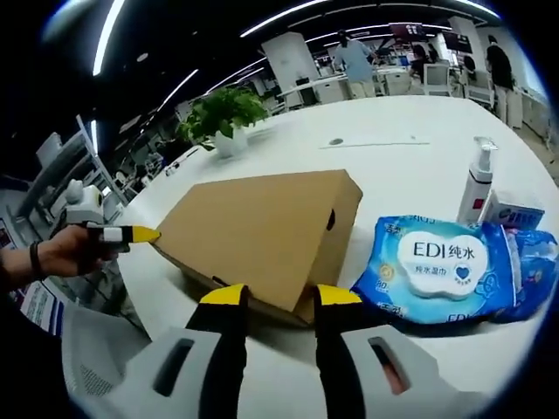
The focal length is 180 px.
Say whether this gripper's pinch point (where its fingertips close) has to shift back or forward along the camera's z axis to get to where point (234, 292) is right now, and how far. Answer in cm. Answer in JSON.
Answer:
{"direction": "back", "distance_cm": 3.0}

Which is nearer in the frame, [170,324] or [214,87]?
[170,324]

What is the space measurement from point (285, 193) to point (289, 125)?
0.696 meters

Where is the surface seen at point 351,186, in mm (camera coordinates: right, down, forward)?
(70, -20, 171)

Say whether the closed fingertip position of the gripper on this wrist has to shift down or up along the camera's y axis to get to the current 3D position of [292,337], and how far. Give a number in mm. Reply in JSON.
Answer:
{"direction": "down", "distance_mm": 84}

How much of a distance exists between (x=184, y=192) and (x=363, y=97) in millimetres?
2652

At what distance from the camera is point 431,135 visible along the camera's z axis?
0.325 m

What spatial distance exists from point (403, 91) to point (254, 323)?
302.6cm

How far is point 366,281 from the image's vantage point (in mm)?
143

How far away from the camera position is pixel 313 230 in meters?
0.138

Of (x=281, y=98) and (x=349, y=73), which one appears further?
(x=281, y=98)

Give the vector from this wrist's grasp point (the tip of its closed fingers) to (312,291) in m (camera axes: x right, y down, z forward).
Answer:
(0.011, 0.003, -0.012)

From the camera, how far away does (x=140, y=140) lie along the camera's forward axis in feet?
14.434

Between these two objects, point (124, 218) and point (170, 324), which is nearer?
point (170, 324)

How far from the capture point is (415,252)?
14.3 centimetres

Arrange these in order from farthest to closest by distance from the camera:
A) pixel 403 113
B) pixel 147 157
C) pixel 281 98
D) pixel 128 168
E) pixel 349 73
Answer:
1. pixel 147 157
2. pixel 128 168
3. pixel 281 98
4. pixel 349 73
5. pixel 403 113

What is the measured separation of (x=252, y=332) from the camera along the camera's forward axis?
0.586ft

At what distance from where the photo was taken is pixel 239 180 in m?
0.240

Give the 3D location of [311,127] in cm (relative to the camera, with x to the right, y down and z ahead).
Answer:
(11.7, -30.1, 64.5)

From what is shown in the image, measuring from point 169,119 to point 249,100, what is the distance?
19.784ft

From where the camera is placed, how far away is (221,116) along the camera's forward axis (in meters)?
0.597

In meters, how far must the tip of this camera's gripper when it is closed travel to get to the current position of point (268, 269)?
0.022

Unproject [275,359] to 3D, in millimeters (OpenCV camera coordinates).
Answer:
(-5, 161, 145)

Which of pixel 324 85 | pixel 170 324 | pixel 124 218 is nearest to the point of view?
pixel 170 324

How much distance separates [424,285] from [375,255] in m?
0.060

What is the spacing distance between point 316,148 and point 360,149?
4.98 inches

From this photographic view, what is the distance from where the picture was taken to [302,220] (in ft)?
0.490
